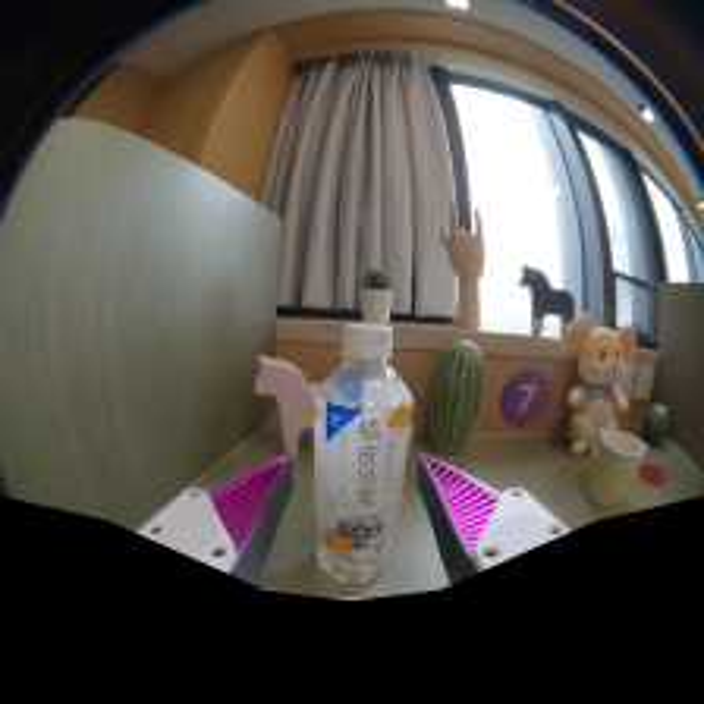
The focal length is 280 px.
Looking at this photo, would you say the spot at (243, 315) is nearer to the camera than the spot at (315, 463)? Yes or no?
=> No.
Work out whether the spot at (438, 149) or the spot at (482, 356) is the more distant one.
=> spot at (438, 149)
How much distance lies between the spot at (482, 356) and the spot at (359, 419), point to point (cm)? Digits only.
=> 32.2
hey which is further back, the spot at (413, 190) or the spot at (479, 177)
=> spot at (479, 177)
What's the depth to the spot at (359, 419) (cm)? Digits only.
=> 15.1
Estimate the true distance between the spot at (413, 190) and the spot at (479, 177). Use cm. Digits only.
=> 49.5
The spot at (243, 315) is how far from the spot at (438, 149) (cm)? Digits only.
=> 85.8
